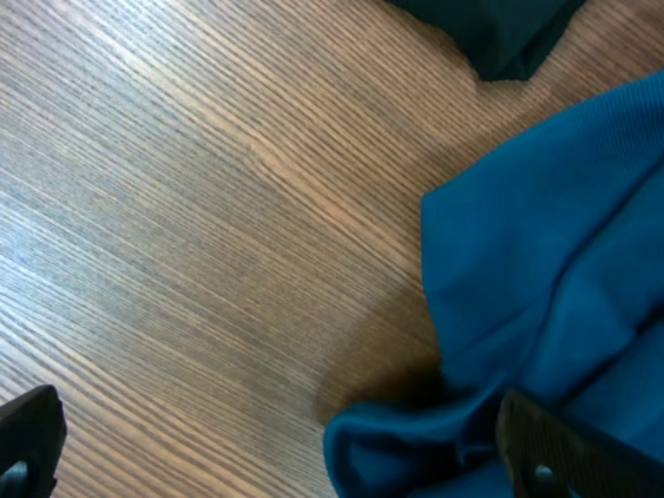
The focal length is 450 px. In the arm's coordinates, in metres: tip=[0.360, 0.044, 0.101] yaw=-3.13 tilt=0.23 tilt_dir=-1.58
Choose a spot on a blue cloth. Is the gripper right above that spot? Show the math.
Blue cloth: pixel (574, 230)
Where the gripper would land: (281, 268)
Gap right in the picture ≈ 0.122 m
Gap up in the picture ≈ 0.021 m
Picture right, in the arm's axes = (cos(yaw), sin(yaw)) = (cos(-3.13), sin(-3.13)) = (-1.000, -0.012)
Picture up, in the arm's axes = (-sin(yaw), cos(yaw)) = (0.012, -1.000)
Move = gap right × picture right + gap up × picture up = 0.122 × (-1.000, -0.012) + 0.021 × (0.012, -1.000) = (-0.122, -0.022) m
Target = tip + move = (0.360, 0.044) + (-0.122, -0.022) = (0.238, 0.022) m
Distance to move = √((-0.122)² + (-0.022)²) = 0.124 m
Lined up (within 0.02 m)? 0.124 ≥ 0.02, so no
